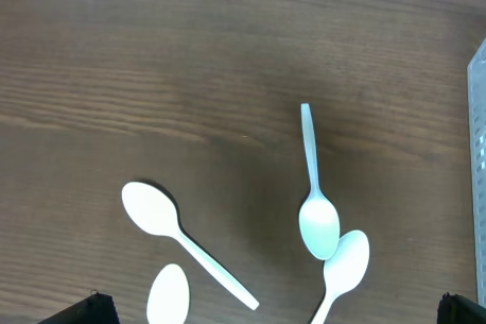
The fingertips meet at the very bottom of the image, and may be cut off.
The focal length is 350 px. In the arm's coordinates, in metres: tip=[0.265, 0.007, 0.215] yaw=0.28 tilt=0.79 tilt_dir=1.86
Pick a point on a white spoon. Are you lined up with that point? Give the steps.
White spoon: pixel (170, 292)
Going straight down, the gripper lands at: (273, 311)
Offset right in the picture: about -0.094 m
Offset up in the picture: about 0.014 m
Picture right, in the arm's axes = (cos(yaw), sin(yaw)) = (cos(0.28), sin(0.28)) = (0.961, 0.276)
Picture up, in the arm's axes = (-sin(yaw), cos(yaw)) = (-0.276, 0.961)
Move = offset right * picture right + offset up * picture up = -0.094 * (0.961, 0.276) + 0.014 * (-0.276, 0.961) = (-0.094, -0.012) m
New position = tip + move = (0.265, 0.007) + (-0.094, -0.012) = (0.171, -0.005) m
Distance to move = sqrt((-0.094)^2 + (-0.012)^2) = 0.095 m
Lined up (within 0.02 m)? 0.095 >= 0.02, so no
